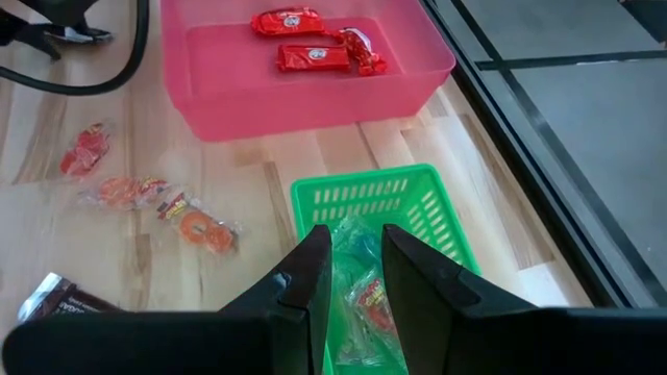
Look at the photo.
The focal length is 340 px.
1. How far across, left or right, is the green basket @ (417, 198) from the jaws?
5.8 centimeters right
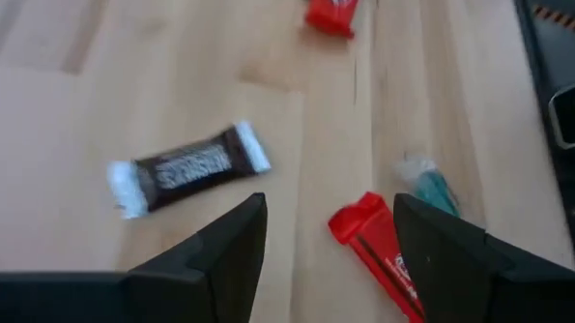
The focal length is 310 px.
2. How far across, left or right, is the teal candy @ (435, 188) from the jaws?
6.7 centimeters right
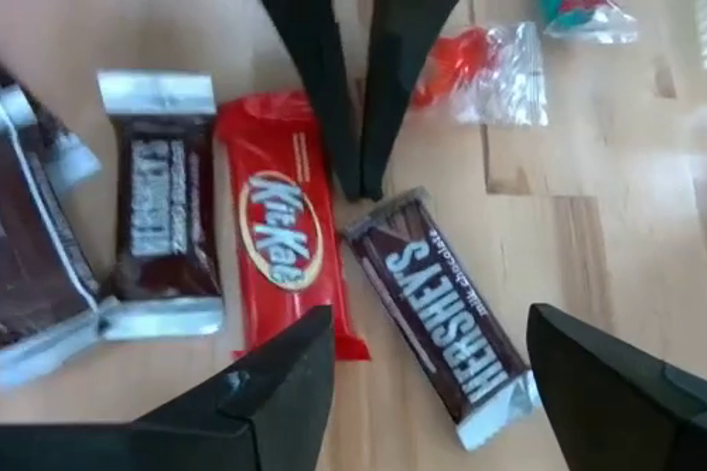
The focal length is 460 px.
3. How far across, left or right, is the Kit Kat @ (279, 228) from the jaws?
4.6 centimeters left
